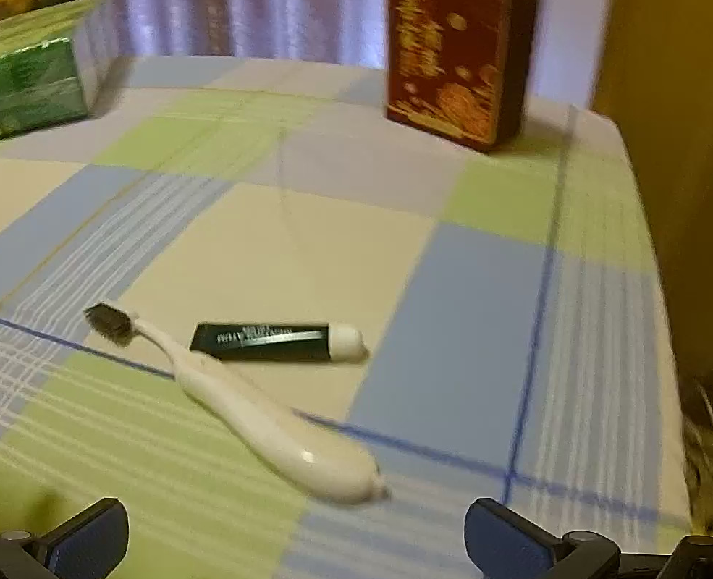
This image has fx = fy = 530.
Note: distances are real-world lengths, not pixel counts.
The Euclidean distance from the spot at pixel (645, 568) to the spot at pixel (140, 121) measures 20.0 in.
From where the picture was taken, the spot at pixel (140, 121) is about 18.4 in away.
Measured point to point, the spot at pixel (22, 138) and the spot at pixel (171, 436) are 16.5 in apart.
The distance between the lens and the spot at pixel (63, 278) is 11.7 in.
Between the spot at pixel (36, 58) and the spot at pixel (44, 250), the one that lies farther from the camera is the spot at pixel (36, 58).
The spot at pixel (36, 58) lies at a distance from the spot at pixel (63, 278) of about 11.2 in.
